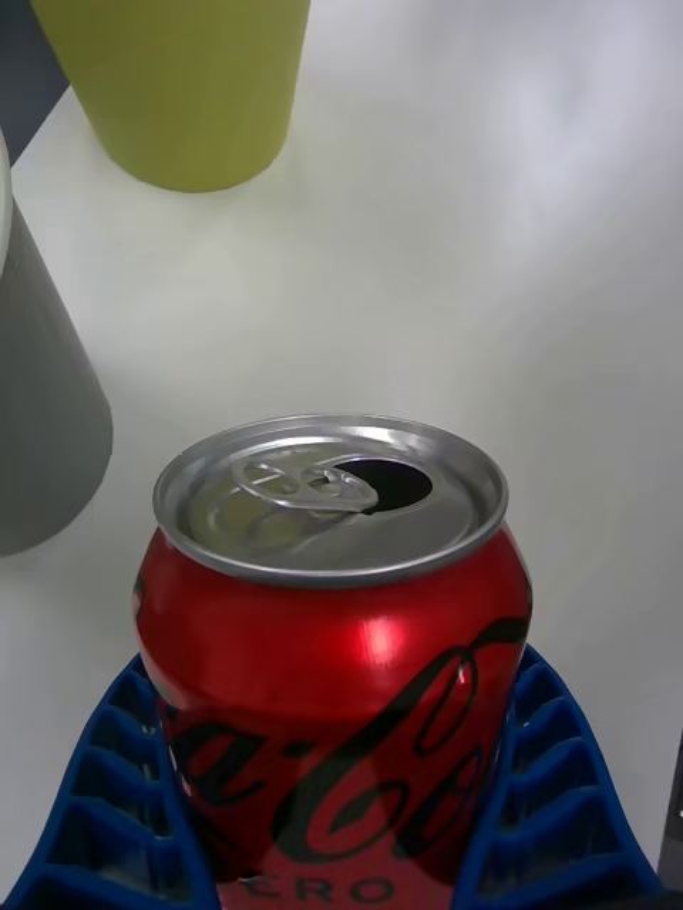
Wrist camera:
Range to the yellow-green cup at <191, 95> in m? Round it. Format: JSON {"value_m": 0.34}
